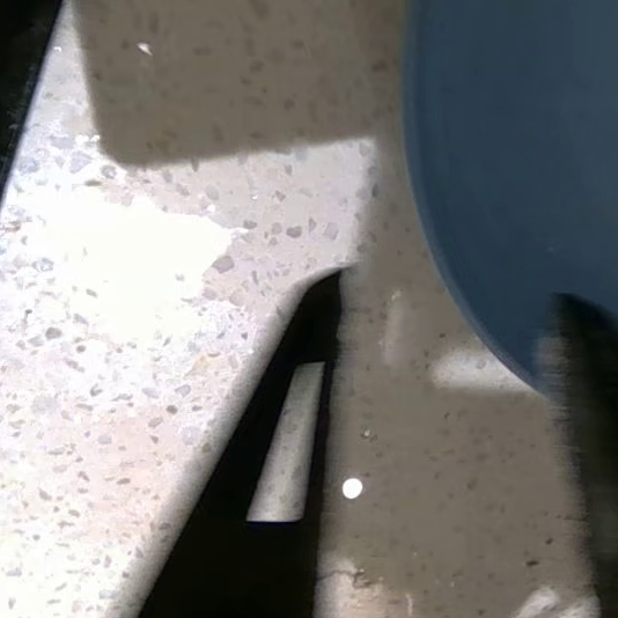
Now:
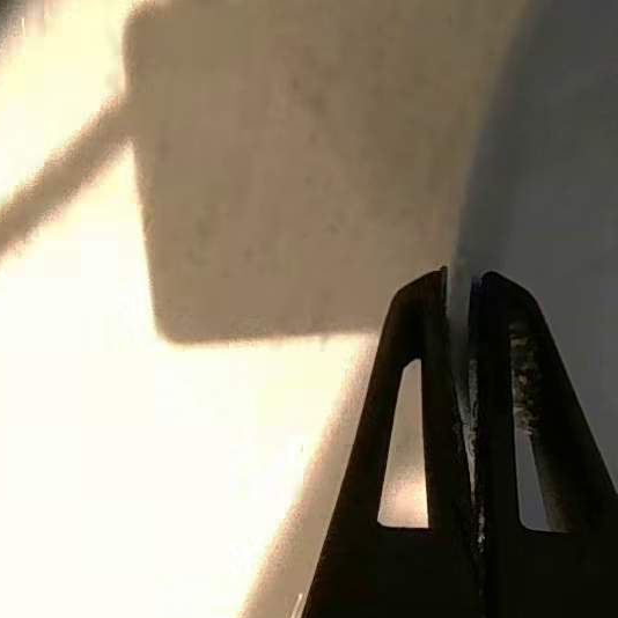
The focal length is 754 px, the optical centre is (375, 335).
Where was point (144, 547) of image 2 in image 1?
[262, 238]
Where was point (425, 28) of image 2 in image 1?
out of view
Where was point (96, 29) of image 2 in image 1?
out of view
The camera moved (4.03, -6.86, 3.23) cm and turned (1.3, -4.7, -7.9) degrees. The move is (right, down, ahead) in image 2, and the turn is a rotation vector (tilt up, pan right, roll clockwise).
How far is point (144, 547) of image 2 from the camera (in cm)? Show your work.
Match in image 1: (262, 238)
Lens distortion: small
With the camera's turn undone = (262, 238) rotated by (-1.3, 4.7, 7.9) degrees = (338, 246)
Shift in y = 246 - 547 = -301 px
Pixels from centre = 246 - 335 = -89 px
Depth = (focal length * move down - pixels from centre * move ahead) / shift = (754 * (-6.86) - (-89) * 3.23) / (-301) = (-5172.44 - (-287.47)) / (-301) = -4884.97 / (-301) = 16.2 cm
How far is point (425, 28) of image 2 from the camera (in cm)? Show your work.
Match in image 1: out of view, so can't triangulate
Estimated depth ~ 11.6 cm
